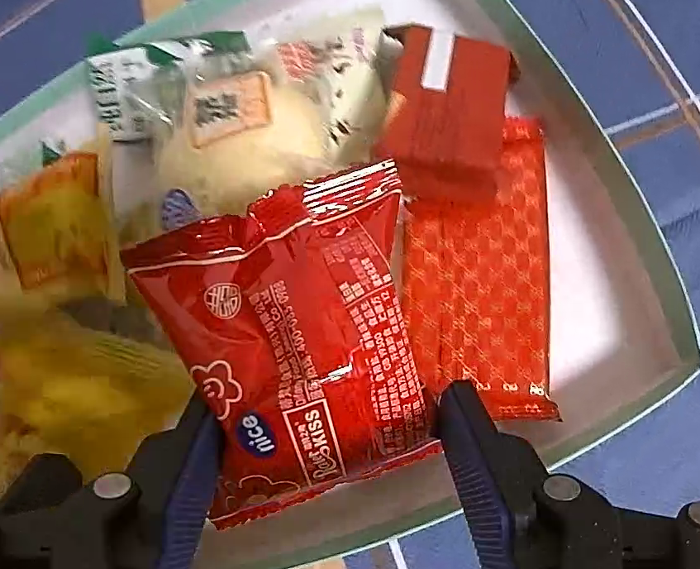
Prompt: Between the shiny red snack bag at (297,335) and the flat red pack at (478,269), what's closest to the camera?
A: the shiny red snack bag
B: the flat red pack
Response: A

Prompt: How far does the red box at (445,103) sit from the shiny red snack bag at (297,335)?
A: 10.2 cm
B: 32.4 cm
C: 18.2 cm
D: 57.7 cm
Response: A

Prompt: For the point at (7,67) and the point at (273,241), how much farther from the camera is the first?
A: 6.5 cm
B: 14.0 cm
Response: B

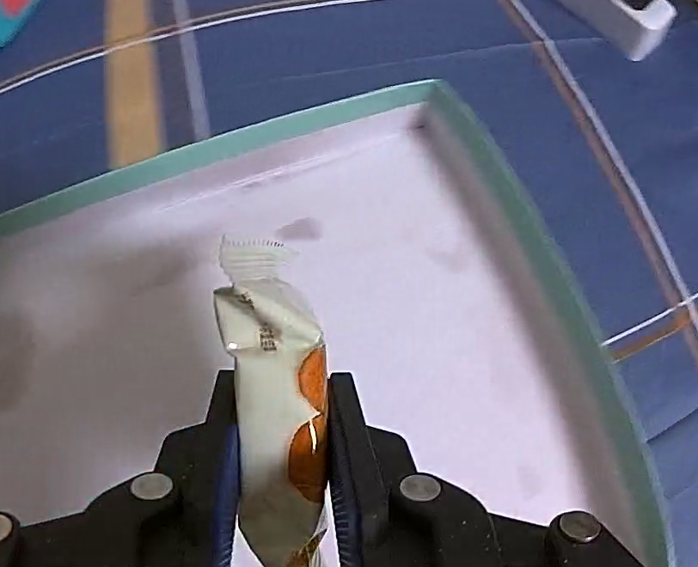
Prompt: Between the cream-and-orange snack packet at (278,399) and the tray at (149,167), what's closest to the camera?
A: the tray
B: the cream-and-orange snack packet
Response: B

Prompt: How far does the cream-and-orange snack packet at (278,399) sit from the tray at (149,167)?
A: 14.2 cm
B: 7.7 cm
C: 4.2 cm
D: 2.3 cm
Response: A

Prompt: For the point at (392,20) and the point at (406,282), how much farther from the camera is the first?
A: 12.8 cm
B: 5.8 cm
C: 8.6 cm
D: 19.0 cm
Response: B

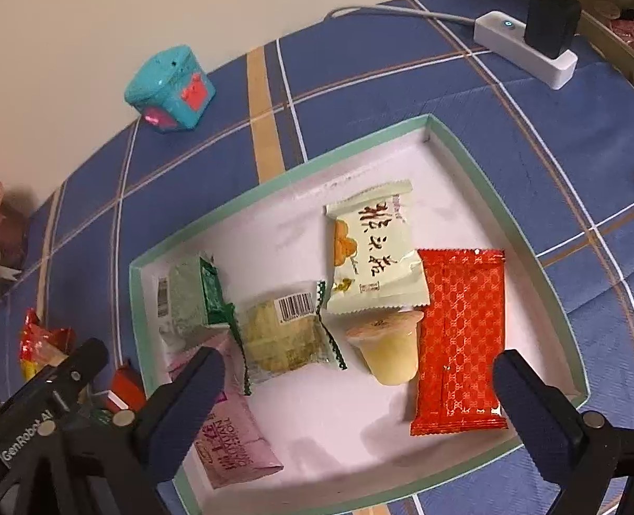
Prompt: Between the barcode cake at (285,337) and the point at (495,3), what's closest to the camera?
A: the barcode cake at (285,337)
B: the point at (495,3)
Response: A

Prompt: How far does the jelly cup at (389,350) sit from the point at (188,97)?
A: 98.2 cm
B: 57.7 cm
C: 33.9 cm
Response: C

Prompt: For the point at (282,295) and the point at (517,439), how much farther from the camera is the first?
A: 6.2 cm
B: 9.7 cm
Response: B

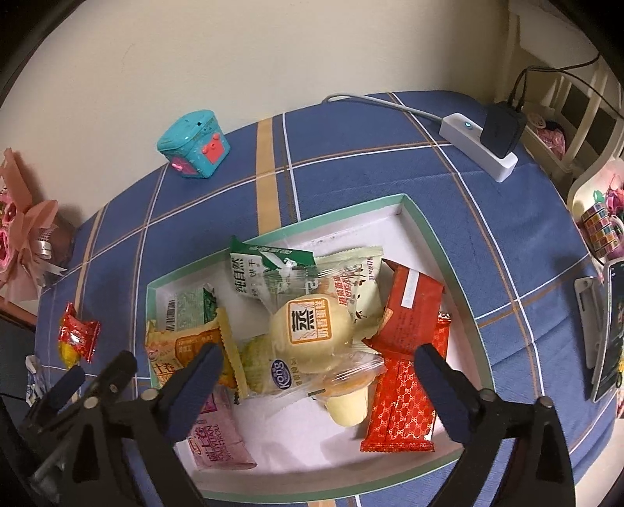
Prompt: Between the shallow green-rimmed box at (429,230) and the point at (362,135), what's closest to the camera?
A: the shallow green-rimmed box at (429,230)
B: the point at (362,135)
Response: A

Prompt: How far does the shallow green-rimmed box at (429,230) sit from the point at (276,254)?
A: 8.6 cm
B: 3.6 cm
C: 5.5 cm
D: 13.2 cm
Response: D

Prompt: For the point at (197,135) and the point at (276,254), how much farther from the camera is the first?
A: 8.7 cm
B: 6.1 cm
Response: B

